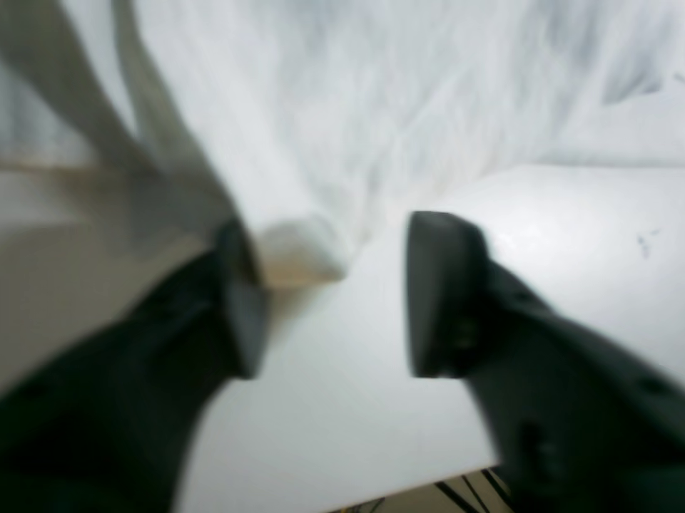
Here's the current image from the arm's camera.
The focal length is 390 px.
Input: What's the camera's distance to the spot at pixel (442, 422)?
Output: about 0.148 meters
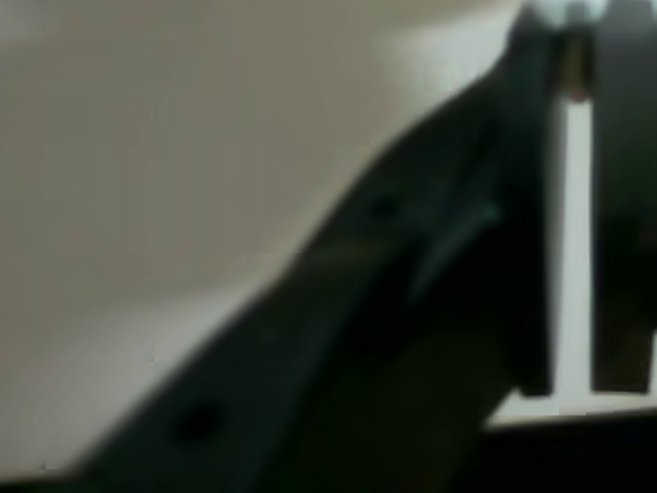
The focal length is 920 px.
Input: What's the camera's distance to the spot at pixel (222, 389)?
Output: about 0.072 meters
